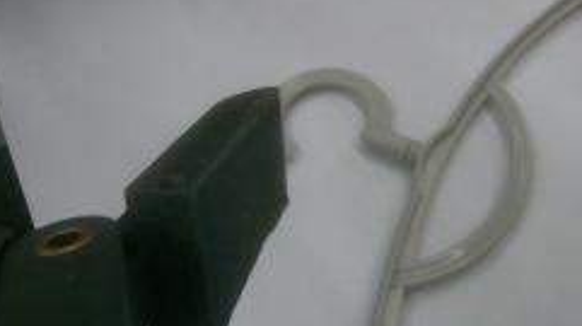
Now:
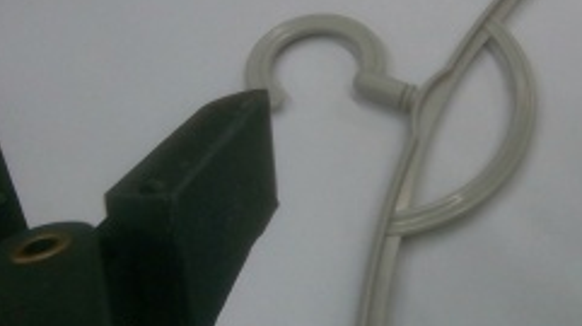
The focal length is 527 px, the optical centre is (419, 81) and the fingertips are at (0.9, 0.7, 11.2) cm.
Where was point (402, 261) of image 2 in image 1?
[405, 314]
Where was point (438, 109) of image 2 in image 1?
[440, 165]
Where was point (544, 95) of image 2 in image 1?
[539, 153]
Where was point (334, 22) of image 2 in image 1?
[343, 77]
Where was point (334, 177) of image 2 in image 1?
[341, 229]
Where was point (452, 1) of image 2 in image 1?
[454, 59]
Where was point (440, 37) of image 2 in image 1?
[442, 94]
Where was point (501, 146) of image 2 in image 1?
[498, 202]
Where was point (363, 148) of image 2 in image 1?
[369, 202]
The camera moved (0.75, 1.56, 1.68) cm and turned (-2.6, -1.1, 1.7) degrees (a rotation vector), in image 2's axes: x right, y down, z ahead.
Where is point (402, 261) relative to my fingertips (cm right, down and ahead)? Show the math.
In image 1: (405, 314)
Lens distortion: small
With the camera's turn undone = (405, 314) rotated by (2.6, 1.1, -1.7) degrees = (422, 286)
Disparity in y = 286 − 261 = 25 px
Pixels from centre = 286 − 81 = 205 px
Depth = (focal length × move down − pixels from centre × move ahead) ÷ disparity = (527 × 1.56 − 205 × 1.68) ÷ 25 = (822.12 − 344.4) ÷ 25 = 477.72 ÷ 25 = 19.1 cm
Right of the camera = (x − centre x) × depth ÷ focal length = (402 − 419) × 19.1 ÷ 527 = -0.6 cm
Down from the camera = (y − centre y) × depth ÷ focal length = (261 − 81) × 19.1 ÷ 527 = 6.5 cm
Offset = (right, down, depth) − fingertips = (-0.6, 6.5, 19.1) − (0.9, 0.7, 11.2) = (-1.5, 5.8, 7.9) cm
Would the fingertips close on that exact spot? no
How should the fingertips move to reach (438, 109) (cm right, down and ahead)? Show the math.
In image 1: (440, 165)
Lens distortion: small
With the camera's turn undone = (440, 165) rotated by (2.6, 1.1, -1.7) degrees = (452, 140)
Disparity in y = 140 − 109 = 31 px
Pixels from centre = 140 − 81 = 59 px
Depth = (focal length × move down − pixels from centre × move ahead) ÷ disparity = (527 × 1.56 − 59 × 1.68) ÷ 31 = (822.12 − 99.12) ÷ 31 = 723 ÷ 31 = 23.3 cm
Right of the camera = (x − centre x) × depth ÷ focal length = (438 − 419) × 23.3 ÷ 527 = 0.8 cm
Down from the camera = (y − centre y) × depth ÷ focal length = (109 − 81) × 23.3 ÷ 527 = 1.2 cm
Offset = (right, down, depth) − fingertips = (0.8, 1.2, 23.3) − (0.9, 0.7, 11.2) = (-0.1, 0.5, 12.1) cm
Would the fingertips close on that exact spot? no
